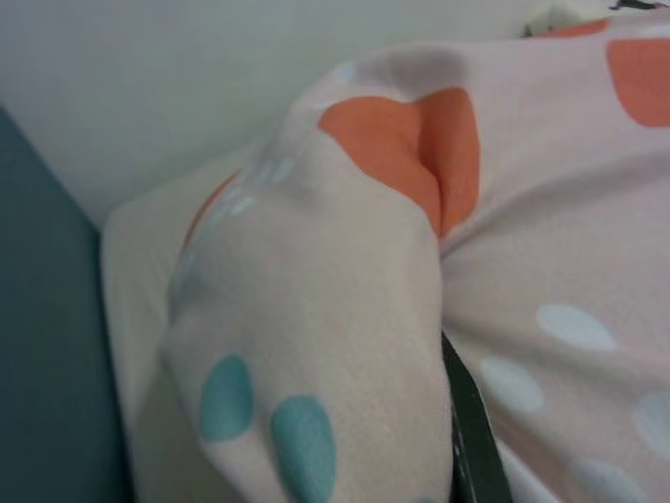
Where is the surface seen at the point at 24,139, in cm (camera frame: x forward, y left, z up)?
(61.0, 45.4, 15.7)

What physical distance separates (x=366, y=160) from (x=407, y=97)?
0.119ft

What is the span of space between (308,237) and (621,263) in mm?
73

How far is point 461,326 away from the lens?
9.5 centimetres

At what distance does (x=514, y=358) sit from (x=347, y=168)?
5.3 centimetres

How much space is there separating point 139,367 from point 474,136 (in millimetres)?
489

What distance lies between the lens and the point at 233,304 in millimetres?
79

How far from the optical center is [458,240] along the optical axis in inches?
3.90

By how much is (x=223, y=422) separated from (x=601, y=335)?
0.240 ft

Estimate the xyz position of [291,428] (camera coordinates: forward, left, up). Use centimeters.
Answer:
(6.1, 0.7, -2.6)

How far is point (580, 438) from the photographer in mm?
75

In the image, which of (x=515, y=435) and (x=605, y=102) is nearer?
(x=515, y=435)

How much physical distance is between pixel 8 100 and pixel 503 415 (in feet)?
2.402

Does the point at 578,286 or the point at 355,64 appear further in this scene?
the point at 355,64

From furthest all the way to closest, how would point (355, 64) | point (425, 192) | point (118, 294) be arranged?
point (118, 294), point (355, 64), point (425, 192)

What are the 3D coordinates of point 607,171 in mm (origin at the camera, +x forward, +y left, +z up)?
(104, -66, 19)

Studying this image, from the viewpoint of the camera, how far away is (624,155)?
10.5 cm

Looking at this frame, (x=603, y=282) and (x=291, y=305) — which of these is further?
(x=603, y=282)

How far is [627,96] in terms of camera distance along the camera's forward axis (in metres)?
0.112

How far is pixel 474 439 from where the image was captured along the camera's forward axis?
64 millimetres

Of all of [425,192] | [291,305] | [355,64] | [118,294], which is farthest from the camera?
[118,294]

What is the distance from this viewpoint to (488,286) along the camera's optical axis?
97 mm

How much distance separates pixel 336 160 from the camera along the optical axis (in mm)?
95
